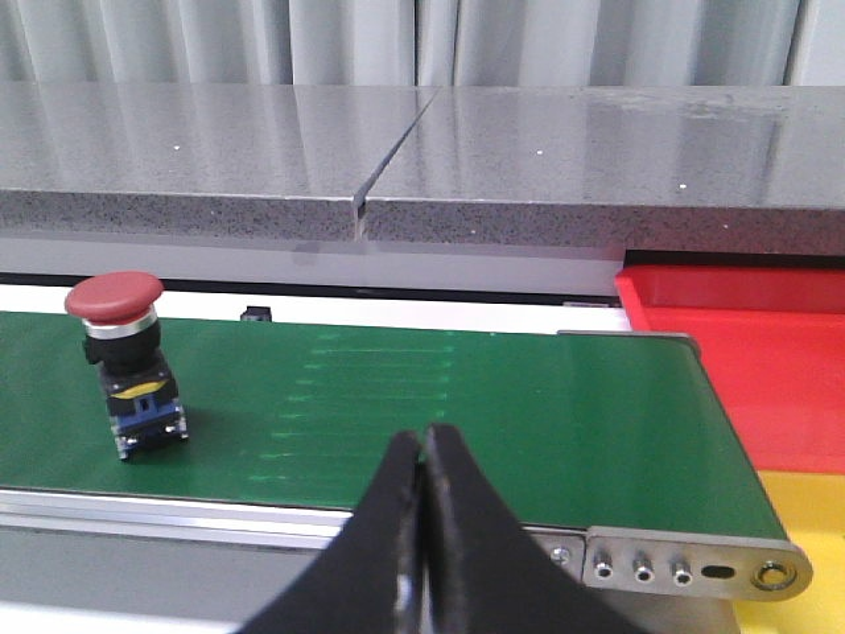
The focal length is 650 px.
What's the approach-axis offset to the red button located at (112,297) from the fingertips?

Something like 152 mm.

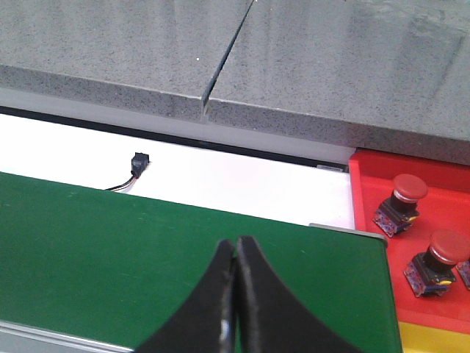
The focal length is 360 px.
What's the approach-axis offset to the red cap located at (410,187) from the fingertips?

Something like 282 mm.

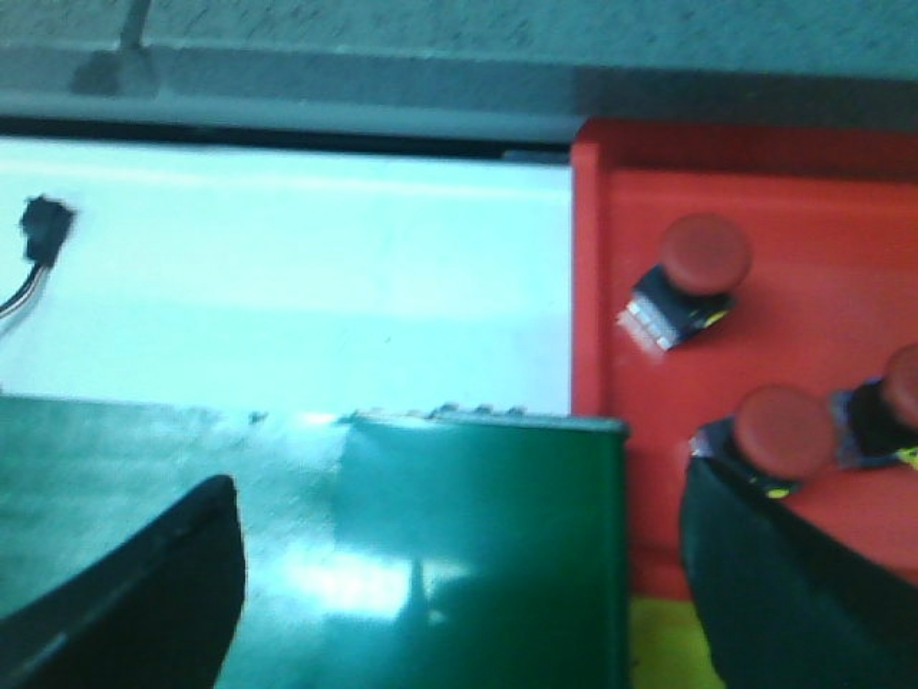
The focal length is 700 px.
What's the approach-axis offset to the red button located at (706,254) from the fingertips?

Something like 195 mm.

